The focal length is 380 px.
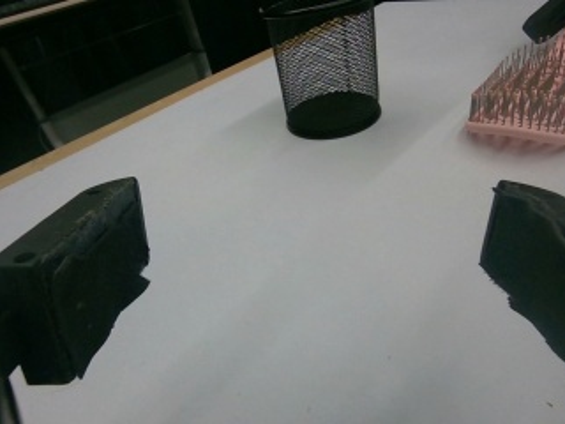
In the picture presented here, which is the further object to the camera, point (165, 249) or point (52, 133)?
point (52, 133)

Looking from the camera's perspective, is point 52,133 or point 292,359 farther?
point 52,133

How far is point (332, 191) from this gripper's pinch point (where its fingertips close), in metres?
0.148

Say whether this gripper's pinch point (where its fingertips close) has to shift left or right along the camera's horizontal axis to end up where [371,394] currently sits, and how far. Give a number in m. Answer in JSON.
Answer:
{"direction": "right", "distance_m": 0.023}

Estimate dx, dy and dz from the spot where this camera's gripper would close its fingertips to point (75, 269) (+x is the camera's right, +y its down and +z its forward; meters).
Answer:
(-0.049, 0.008, -0.042)

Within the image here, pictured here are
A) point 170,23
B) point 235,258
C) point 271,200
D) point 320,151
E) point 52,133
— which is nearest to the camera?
point 235,258

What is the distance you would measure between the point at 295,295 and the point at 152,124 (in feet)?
1.034

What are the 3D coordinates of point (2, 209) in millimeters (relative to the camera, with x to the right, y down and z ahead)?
(-243, -2, 334)

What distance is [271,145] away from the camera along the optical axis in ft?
1.080

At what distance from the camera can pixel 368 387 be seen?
0.482 feet

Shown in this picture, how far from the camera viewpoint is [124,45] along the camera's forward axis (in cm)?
166.7

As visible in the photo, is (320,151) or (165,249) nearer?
(165,249)

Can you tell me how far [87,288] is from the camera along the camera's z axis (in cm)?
7.3

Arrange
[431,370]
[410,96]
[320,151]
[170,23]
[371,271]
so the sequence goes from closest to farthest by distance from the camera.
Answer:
[431,370] → [371,271] → [320,151] → [410,96] → [170,23]

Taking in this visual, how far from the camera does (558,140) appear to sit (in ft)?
0.791

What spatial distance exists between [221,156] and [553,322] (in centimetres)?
28.8

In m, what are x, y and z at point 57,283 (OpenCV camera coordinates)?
(-0.038, 0.012, 0.065)

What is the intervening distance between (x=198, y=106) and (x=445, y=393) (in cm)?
39.1

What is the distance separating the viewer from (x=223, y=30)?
2228 millimetres

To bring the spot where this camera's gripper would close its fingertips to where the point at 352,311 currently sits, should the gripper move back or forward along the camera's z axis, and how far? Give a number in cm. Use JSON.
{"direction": "forward", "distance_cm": 6.5}

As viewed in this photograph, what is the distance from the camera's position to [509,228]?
0.275 feet

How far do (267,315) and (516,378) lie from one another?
10.5cm

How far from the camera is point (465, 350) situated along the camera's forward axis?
0.151 m

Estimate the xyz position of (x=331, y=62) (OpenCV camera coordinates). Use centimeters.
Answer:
(3.6, -10.9, 28.0)

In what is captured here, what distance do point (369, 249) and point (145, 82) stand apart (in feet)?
5.837

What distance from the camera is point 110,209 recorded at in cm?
8.3

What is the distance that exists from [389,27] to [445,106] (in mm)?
289
